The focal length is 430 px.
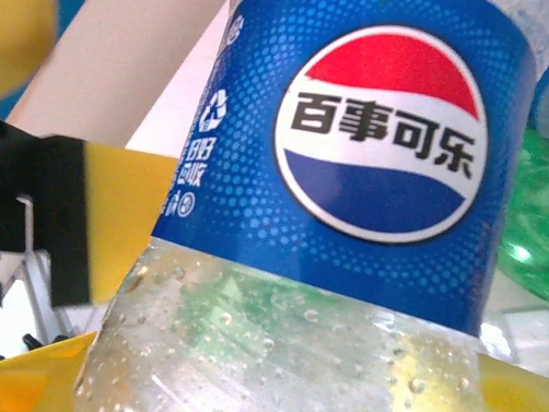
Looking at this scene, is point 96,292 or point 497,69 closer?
point 497,69

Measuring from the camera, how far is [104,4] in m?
0.545

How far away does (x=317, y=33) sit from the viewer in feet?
0.192

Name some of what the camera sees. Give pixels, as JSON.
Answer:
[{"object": "clear Pepsi bottle", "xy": [386, 148]}]

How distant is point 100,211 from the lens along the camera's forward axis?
14.4cm

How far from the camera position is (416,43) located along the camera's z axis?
5.9cm

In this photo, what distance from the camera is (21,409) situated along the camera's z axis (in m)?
0.065

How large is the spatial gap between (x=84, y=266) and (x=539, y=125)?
0.219 metres

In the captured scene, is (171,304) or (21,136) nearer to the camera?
(171,304)

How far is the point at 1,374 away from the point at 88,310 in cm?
44.5

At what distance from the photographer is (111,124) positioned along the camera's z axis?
61.2cm

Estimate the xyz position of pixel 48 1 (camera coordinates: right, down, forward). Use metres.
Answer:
(-0.022, -0.020, 0.041)

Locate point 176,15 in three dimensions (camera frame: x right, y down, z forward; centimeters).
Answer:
(-14.1, -27.3, 60.6)

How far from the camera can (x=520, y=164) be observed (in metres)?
0.198

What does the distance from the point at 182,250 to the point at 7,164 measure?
0.362 feet

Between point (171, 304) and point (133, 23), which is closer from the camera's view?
point (171, 304)

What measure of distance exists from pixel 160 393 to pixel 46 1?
45mm

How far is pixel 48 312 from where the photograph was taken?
0.520m
